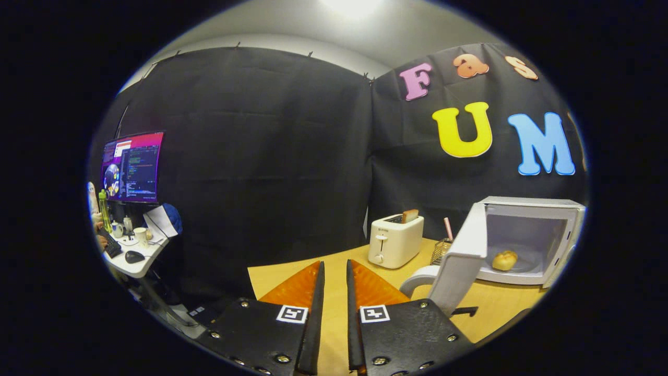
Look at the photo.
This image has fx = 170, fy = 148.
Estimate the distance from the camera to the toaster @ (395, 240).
Close to 457 mm.
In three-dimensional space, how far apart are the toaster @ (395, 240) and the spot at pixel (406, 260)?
roughly 114 mm
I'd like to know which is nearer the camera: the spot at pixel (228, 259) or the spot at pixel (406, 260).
That's the spot at pixel (406, 260).
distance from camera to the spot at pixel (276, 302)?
Around 76 mm.
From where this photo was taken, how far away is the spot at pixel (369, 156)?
1038 mm.
